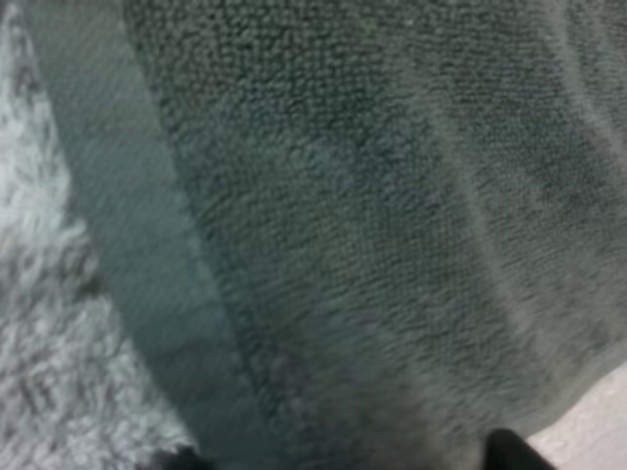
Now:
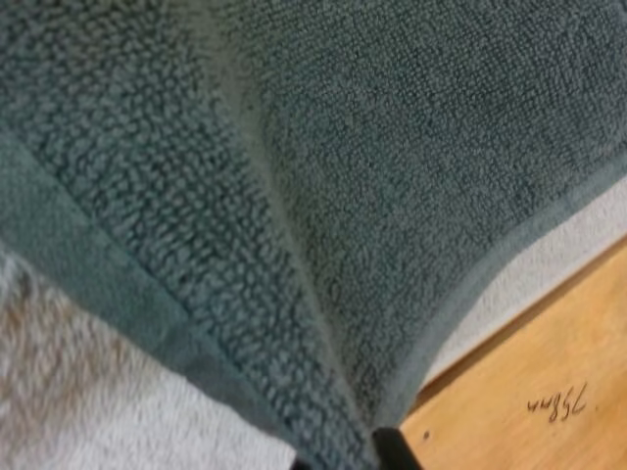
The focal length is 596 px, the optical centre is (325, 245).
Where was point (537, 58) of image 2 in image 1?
out of view
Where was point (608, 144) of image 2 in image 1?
out of view
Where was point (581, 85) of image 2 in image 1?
out of view
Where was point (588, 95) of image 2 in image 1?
out of view
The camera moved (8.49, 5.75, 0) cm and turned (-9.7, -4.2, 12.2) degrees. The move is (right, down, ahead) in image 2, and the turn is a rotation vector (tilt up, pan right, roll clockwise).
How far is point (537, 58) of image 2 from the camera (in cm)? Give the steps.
Same point in image 1: out of view, so can't triangulate
Estimated depth ≈ 13.4 cm
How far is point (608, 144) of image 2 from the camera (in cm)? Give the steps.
Same point in image 1: out of view, so can't triangulate
Estimated depth ≈ 14.8 cm
